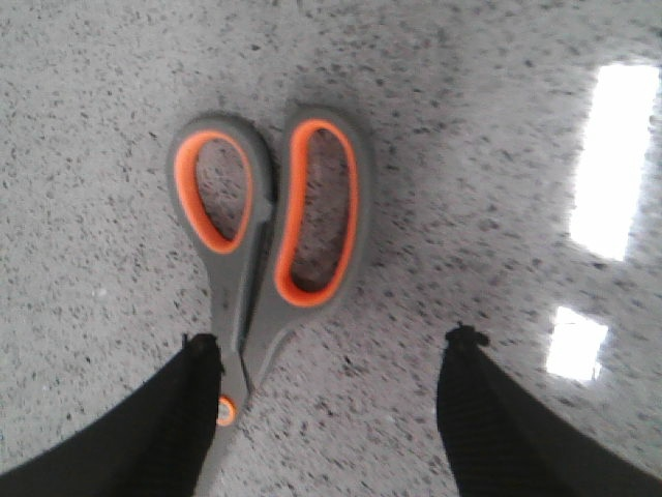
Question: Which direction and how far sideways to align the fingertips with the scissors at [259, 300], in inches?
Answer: left 1.0 in

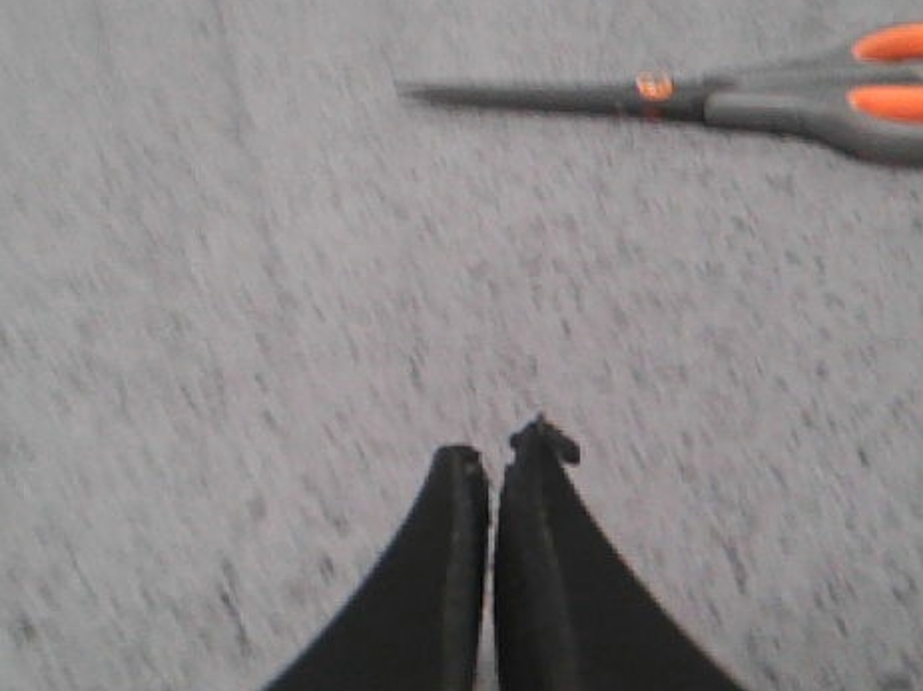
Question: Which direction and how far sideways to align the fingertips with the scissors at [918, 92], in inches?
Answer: right 4.8 in

